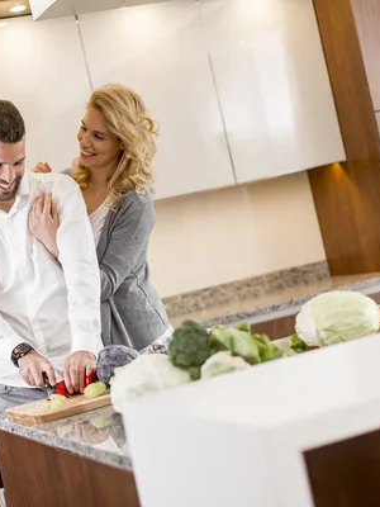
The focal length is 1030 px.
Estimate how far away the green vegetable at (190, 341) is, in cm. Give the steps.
Edge pixels: (188, 320), (188, 369)
Real size ≈ 8.5 cm
Size in the image = 369 - 320 = 49 px
Depth = focal length * real size / size in the image = 1030 * 8.5 / 49 = 178.7 cm
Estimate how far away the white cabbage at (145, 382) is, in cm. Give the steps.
Edge pixels: (112, 405), (188, 372)
Real size ≈ 14.4 cm
Size in the image = sqrt((188 - 112)^2 + (405 - 372)^2) = 83 px
Depth = focal length * real size / size in the image = 1030 * 14.4 / 83 = 178.7 cm
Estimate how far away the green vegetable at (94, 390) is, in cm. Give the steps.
Edge pixels: (82, 393), (107, 386)
Real size ≈ 5.3 cm
Size in the image = sqrt((107 - 82)^2 + (393 - 386)^2) = 26 px
Depth = focal length * real size / size in the image = 1030 * 5.3 / 26 = 210.0 cm
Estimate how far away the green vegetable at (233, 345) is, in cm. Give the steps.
Edge pixels: (209, 330), (259, 351)
Real size ≈ 9.3 cm
Size in the image = sqrt((259 - 209)^2 + (351 - 330)^2) = 54 px
Depth = focal length * real size / size in the image = 1030 * 9.3 / 54 = 177.4 cm
